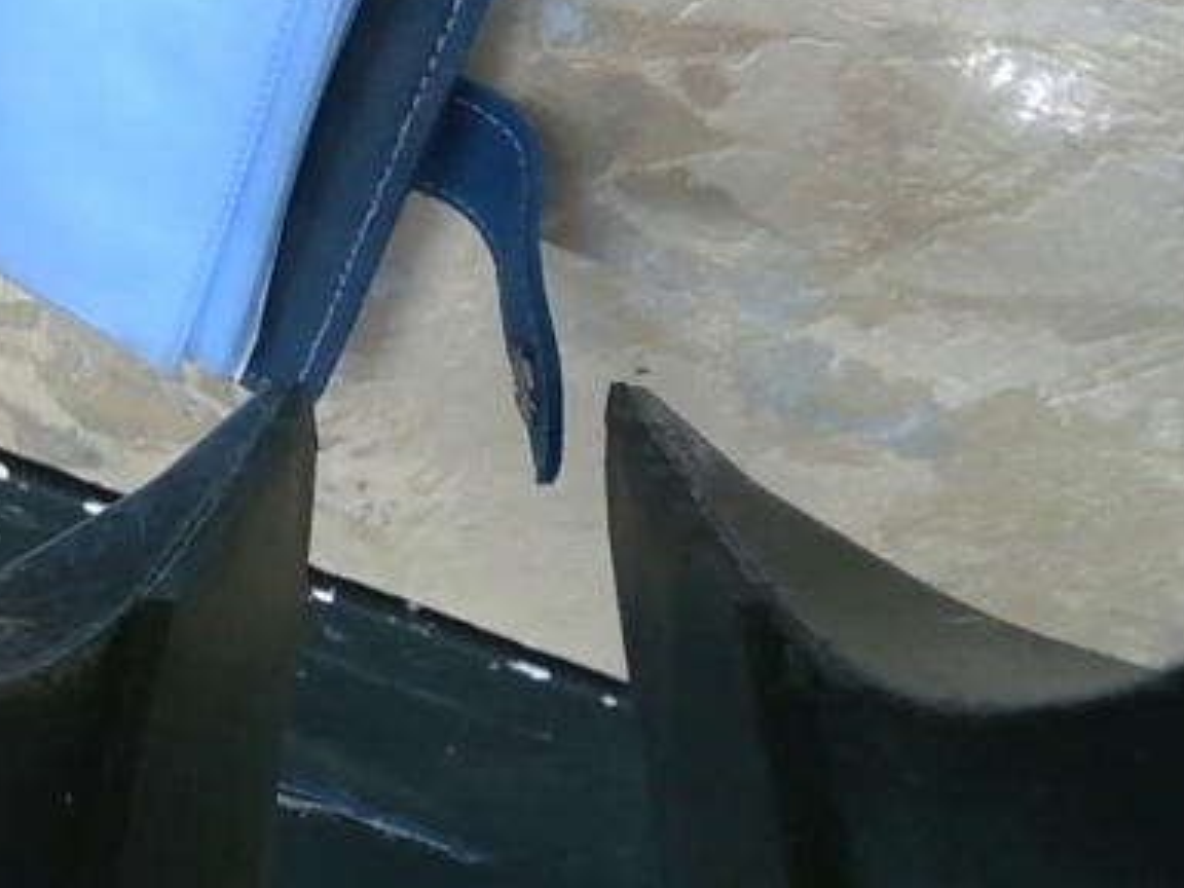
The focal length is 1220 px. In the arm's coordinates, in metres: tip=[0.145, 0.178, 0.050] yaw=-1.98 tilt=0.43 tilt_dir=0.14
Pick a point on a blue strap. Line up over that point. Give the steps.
Blue strap: pixel (482, 171)
Spot straight below the gripper: (508, 291)
Gap right in the image ≈ -0.005 m
Gap up in the image ≈ 0.015 m
Image right, in the arm's axes = (cos(yaw), sin(yaw)) = (cos(-1.98), sin(-1.98)) = (-0.398, -0.917)
Image up, in the arm's axes = (-sin(yaw), cos(yaw)) = (0.917, -0.398)
Move = gap right × image right + gap up × image up = -0.005 × (-0.398, -0.917) + 0.015 × (0.917, -0.398) = (0.016, -0.001) m
Target = tip + move = (0.145, 0.178) + (0.016, -0.001) = (0.161, 0.177) m
Length of the move = √(0.016² + (-0.001)²) = 0.016 m
Lined up before the move (within 0.02 m)? 0.016 < 0.02, so yes
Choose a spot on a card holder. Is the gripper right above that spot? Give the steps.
Card holder: pixel (309, 118)
Spot straight below the gripper: (508, 291)
Gap right in the image ≈ -0.026 m
Gap up in the image ≈ 0.027 m
Image right, in the arm's axes = (cos(yaw), sin(yaw)) = (cos(-1.98), sin(-1.98)) = (-0.398, -0.917)
Image up, in the arm's axes = (-sin(yaw), cos(yaw)) = (0.917, -0.398)
Move = gap right × image right + gap up × image up = -0.026 × (-0.398, -0.917) + 0.027 × (0.917, -0.398) = (0.035, 0.013) m
Target = tip + move = (0.145, 0.178) + (0.035, 0.013) = (0.180, 0.191) m
Length of the move = √(0.035² + 0.013²) = 0.037 m
Lined up (within 0.02 m)? 0.037 ≥ 0.02, so no
